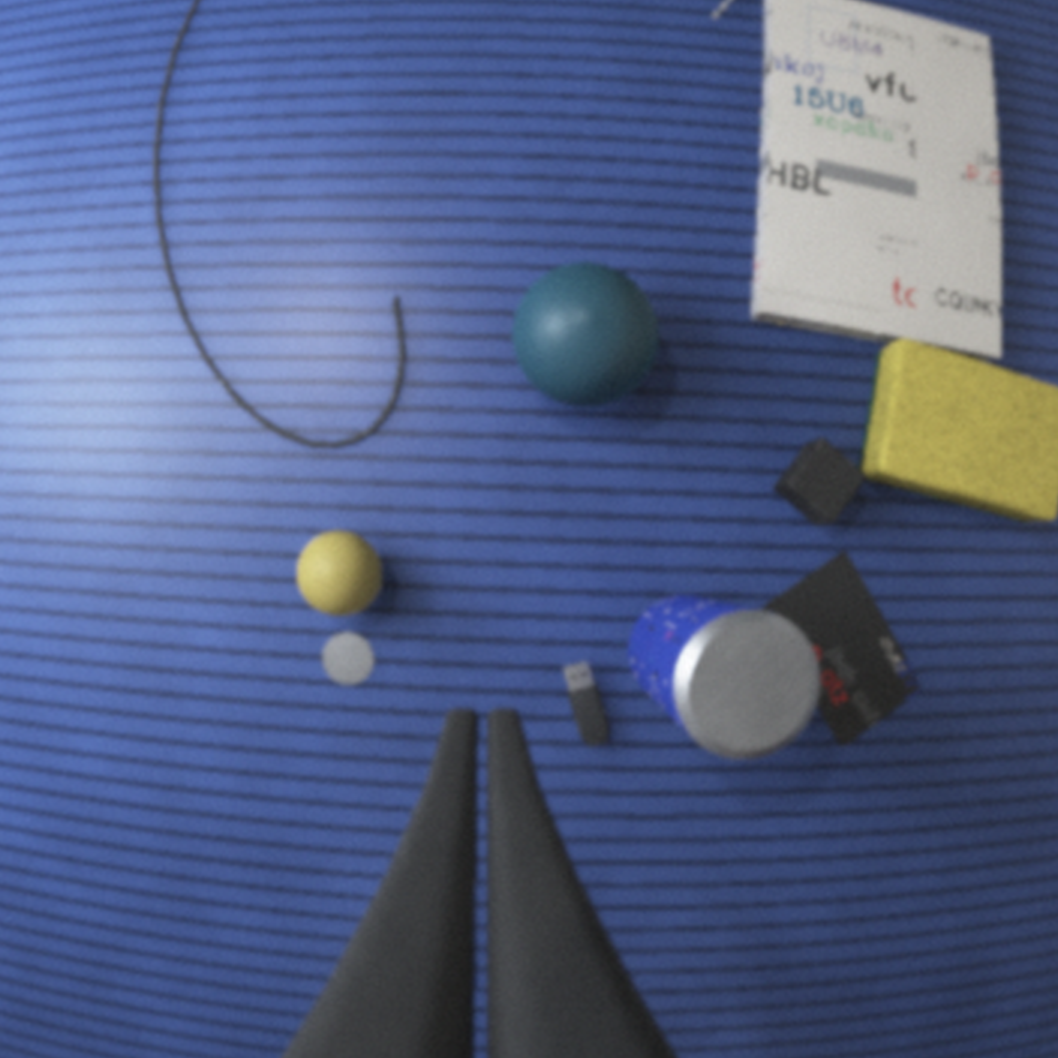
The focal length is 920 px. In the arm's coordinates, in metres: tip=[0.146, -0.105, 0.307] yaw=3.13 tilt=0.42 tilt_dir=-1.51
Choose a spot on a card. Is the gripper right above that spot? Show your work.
Card: pixel (849, 647)
Spot straight below the gripper: (503, 604)
Error right in the image ≈ 0.174 m
Error up in the image ≈ -0.023 m
Image right, in the arm's axes = (cos(yaw), sin(yaw)) = (cos(3.13), sin(3.13)) = (-1.000, 0.012)
Image up, in the arm's axes = (-sin(yaw), cos(yaw)) = (-0.012, -1.000)
Move = error right * image right + error up * image up = 0.174 * (-1.000, 0.012) + (-0.023) * (-0.012, -1.000) = (-0.174, 0.025) m
New position = tip + move = (0.146, -0.105) + (-0.174, 0.025) = (-0.028, -0.080) m
Distance to move = sqrt((-0.174)^2 + 0.025^2) = 0.176 m
Lined up (within 0.02 m)? 0.176 >= 0.02, so no
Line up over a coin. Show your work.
Coin: pixel (347, 659)
Spot straight below the gripper: (503, 604)
Error right in the image ≈ -0.076 m
Error up in the image ≈ -0.028 m
Image right, in the arm's axes = (cos(yaw), sin(yaw)) = (cos(3.13), sin(3.13)) = (-1.000, 0.012)
Image up, in the arm's axes = (-sin(yaw), cos(yaw)) = (-0.012, -1.000)
Move = error right * image right + error up * image up = -0.076 * (-1.000, 0.012) + (-0.028) * (-0.012, -1.000) = (0.076, 0.027) m
New position = tip + move = (0.146, -0.105) + (0.076, 0.027) = (0.222, -0.078) m
Distance to move = sqrt(0.076^2 + 0.027^2) = 0.081 m
Lined up before the move (within 0.02 m)? 0.081 >= 0.02, so no
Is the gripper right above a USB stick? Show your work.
USB stick: pixel (587, 704)
Spot straight below the gripper: (503, 604)
Error right in the image ≈ 0.041 m
Error up in the image ≈ -0.048 m
Image right, in the arm's axes = (cos(yaw), sin(yaw)) = (cos(3.13), sin(3.13)) = (-1.000, 0.012)
Image up, in the arm's axes = (-sin(yaw), cos(yaw)) = (-0.012, -1.000)
Move = error right * image right + error up * image up = 0.041 * (-1.000, 0.012) + (-0.048) * (-0.012, -1.000) = (-0.040, 0.048) m
New position = tip + move = (0.146, -0.105) + (-0.040, 0.048) = (0.106, -0.057) m
Distance to move = sqrt((-0.040)^2 + 0.048^2) = 0.062 m
Lined up (within 0.02 m)? 0.062 >= 0.02, so no
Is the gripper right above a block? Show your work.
Block: pixel (819, 482)
Spot straight below the gripper: (503, 604)
Error right in the image ≈ 0.147 m
Error up in the image ≈ 0.058 m
Image right, in the arm's axes = (cos(yaw), sin(yaw)) = (cos(3.13), sin(3.13)) = (-1.000, 0.012)
Image up, in the arm's axes = (-sin(yaw), cos(yaw)) = (-0.012, -1.000)
Move = error right * image right + error up * image up = 0.147 * (-1.000, 0.012) + 0.058 * (-0.012, -1.000) = (-0.148, -0.056) m
New position = tip + move = (0.146, -0.105) + (-0.148, -0.056) = (-0.002, -0.161) m
Distance to move = sqrt((-0.148)^2 + (-0.056)^2) = 0.158 m
Lined up (within 0.02 m)? 0.158 >= 0.02, so no
